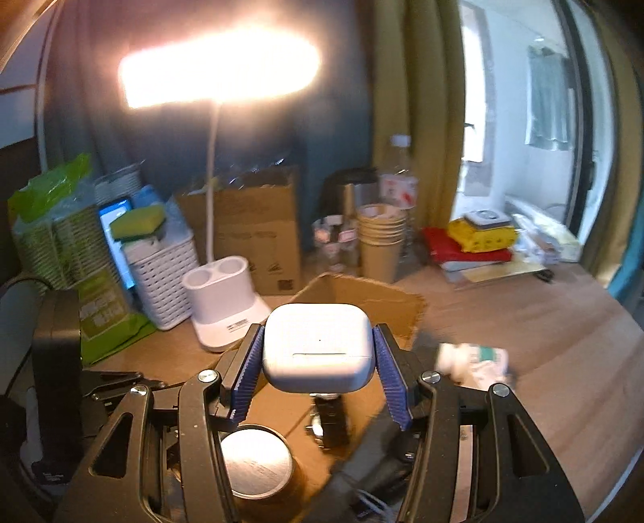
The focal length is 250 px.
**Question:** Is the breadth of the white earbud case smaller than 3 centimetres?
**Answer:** no

